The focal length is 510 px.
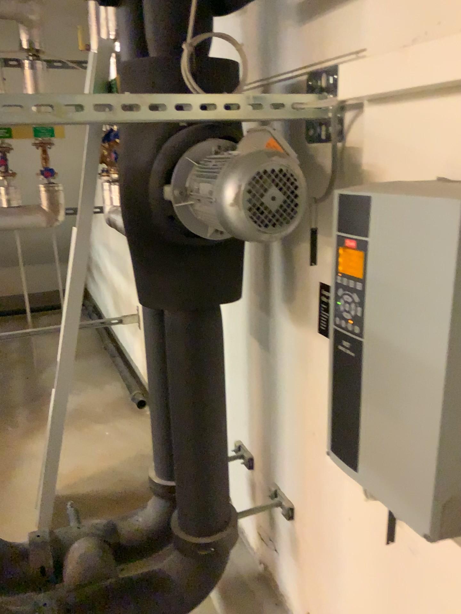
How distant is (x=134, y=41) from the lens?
1.10 metres

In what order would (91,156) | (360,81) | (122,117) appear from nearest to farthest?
(360,81) → (122,117) → (91,156)

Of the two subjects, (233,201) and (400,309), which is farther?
(233,201)

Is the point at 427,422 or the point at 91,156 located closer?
the point at 427,422

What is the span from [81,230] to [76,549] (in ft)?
3.80

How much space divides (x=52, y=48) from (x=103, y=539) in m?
2.35

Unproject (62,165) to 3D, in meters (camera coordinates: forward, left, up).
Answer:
(3.89, 1.28, 1.03)

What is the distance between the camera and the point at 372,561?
107 centimetres

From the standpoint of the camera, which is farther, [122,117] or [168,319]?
[168,319]

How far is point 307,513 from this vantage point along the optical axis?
1.44 metres

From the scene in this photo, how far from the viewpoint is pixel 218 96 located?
1.01 metres

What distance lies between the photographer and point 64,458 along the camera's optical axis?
2.68 meters

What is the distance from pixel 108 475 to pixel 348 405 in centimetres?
212

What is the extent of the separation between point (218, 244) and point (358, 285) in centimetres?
53

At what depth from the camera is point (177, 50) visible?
1049mm

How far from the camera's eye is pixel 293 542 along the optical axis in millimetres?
1569

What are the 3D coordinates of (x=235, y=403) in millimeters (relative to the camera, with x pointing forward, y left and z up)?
(1855, -21, -374)

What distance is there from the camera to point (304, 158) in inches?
46.8

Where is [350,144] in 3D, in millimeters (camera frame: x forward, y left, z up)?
(1028, -244, 316)

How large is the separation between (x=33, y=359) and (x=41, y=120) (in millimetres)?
3351

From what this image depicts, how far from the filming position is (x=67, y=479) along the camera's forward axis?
2504 millimetres

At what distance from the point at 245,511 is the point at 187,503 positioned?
250 mm

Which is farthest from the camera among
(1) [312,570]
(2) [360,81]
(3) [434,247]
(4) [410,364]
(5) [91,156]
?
(5) [91,156]
